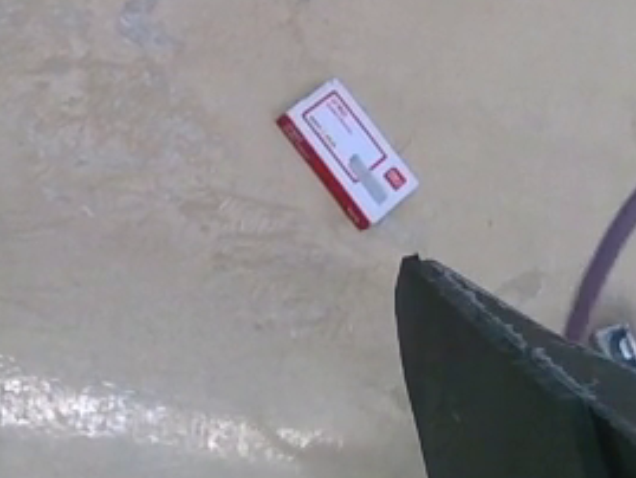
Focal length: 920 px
Range to the point at (507, 334)? Round it. Write numbers in words.
Answer:
eleven centimetres
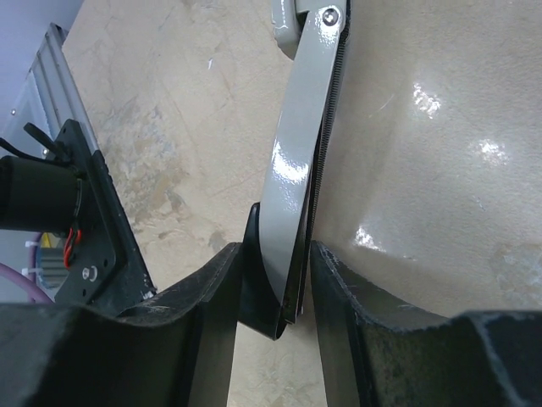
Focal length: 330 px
Range to the point at (77, 237)? Round it. Write numbers in words.
Answer:
thirty centimetres
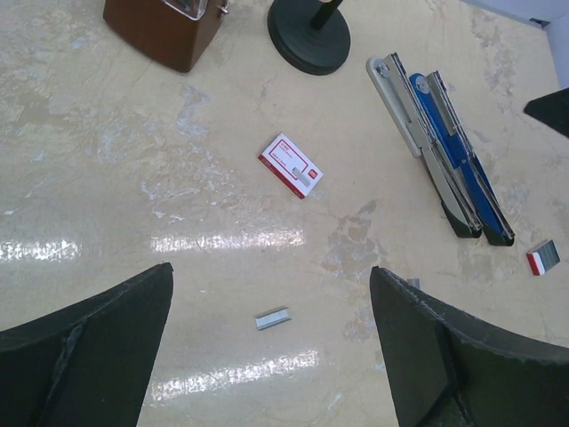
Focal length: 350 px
Range to the point at (176, 37)? Round it. Write numbers in words.
Answer:
thirty-two centimetres
